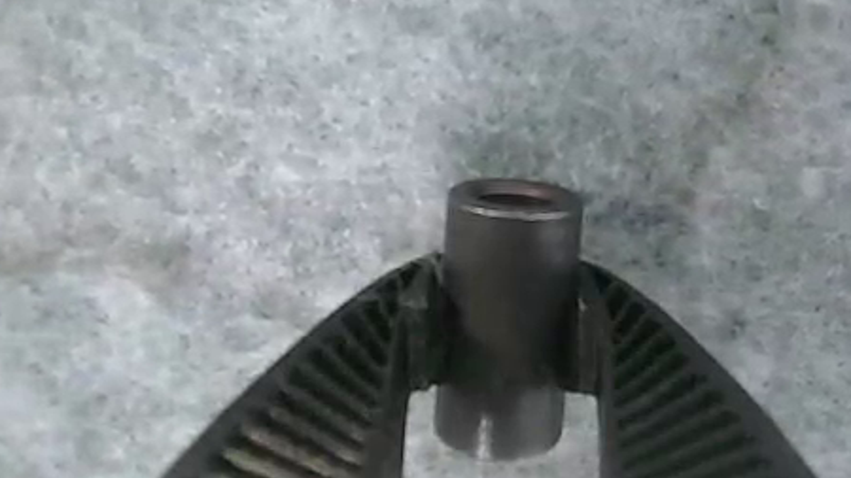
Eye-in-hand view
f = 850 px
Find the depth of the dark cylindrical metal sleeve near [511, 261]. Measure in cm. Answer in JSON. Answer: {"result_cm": 11}
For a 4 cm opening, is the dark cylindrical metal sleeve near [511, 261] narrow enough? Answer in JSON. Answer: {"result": true}
